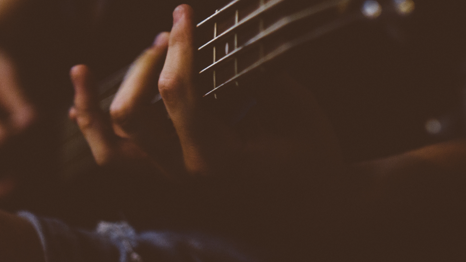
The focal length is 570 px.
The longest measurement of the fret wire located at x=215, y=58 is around 43 millimetres.
